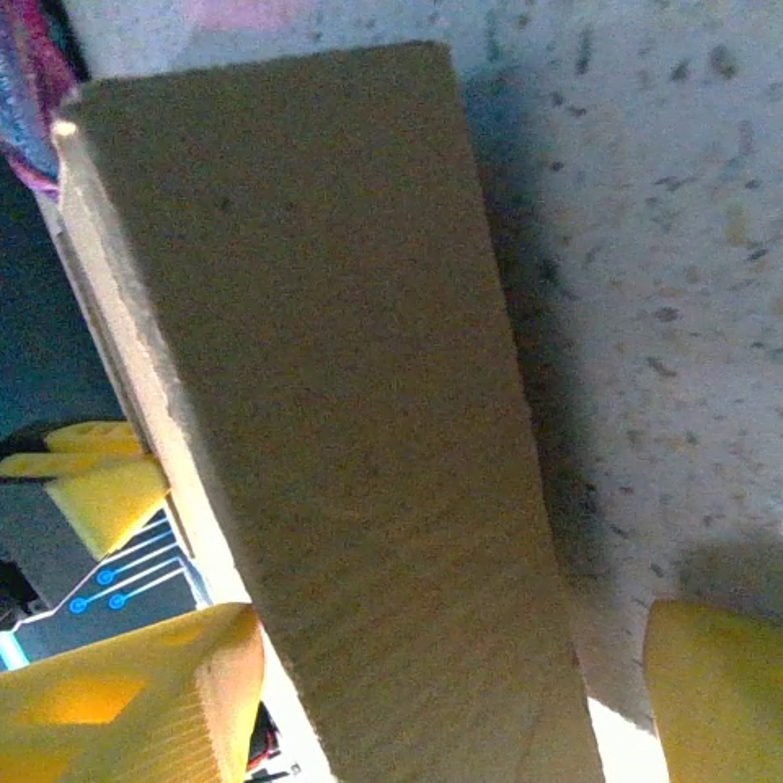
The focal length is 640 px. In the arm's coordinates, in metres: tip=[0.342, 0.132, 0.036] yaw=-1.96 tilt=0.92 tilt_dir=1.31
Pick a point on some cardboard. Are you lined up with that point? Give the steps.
Cardboard: at (286, 278)
Spot straight below the gripper: (587, 545)
Gap right in the image ≈ -0.012 m
Gap up in the image ≈ 0.055 m
Image right, in the arm's axes = (cos(yaw), sin(yaw)) = (cos(-1.96), sin(-1.96)) = (-0.379, -0.925)
Image up, in the arm's axes = (-sin(yaw), cos(yaw)) = (0.925, -0.379)
Move = gap right × image right + gap up × image up = -0.012 × (-0.379, -0.925) + 0.055 × (0.925, -0.379) = (0.055, -0.010) m
Goal = tip + move = (0.342, 0.132) + (0.055, -0.010) = (0.397, 0.122) m
Distance to move = √(0.055² + (-0.010)²) = 0.056 m
Lined up (within 0.02 m)? 0.056 ≥ 0.02, so no
